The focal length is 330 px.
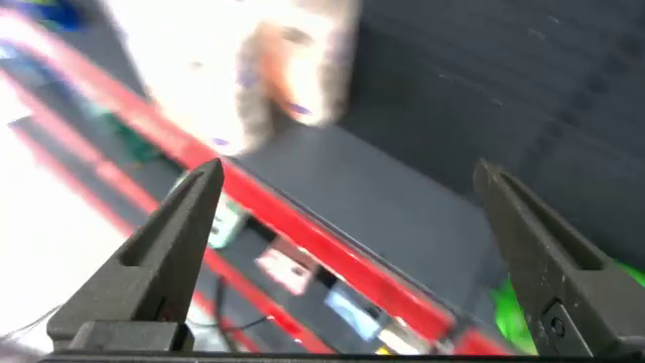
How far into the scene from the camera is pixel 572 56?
0.39 metres

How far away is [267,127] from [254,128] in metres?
0.03

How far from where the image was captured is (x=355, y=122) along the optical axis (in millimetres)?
463

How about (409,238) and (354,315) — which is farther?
(354,315)

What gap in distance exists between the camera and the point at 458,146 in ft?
1.49

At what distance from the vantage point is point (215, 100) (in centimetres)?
33.3

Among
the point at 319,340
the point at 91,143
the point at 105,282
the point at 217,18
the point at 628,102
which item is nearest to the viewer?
the point at 105,282

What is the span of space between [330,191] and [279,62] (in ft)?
0.54

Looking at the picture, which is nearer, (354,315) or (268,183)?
(268,183)

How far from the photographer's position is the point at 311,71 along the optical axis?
38.5cm

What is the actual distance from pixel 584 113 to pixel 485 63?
0.454ft

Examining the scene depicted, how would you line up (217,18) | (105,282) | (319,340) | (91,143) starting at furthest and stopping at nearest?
1. (91,143)
2. (319,340)
3. (217,18)
4. (105,282)

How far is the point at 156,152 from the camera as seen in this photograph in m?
0.90

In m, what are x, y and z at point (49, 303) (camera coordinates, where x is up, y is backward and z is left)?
(-0.415, -1.131, 0.934)

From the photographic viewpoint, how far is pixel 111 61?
0.51 meters

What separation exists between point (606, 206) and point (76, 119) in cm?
120.9

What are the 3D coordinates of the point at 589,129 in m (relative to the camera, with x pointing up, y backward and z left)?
(0.070, -0.425, -0.350)

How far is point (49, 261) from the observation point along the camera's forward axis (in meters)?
1.20

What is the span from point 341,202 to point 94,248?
48.37 inches

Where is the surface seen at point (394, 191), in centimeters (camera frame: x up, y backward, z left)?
(-1.0, -39.9, -8.9)

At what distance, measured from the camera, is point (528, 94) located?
0.44 meters

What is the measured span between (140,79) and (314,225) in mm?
356

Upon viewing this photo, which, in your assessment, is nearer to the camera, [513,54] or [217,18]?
[217,18]
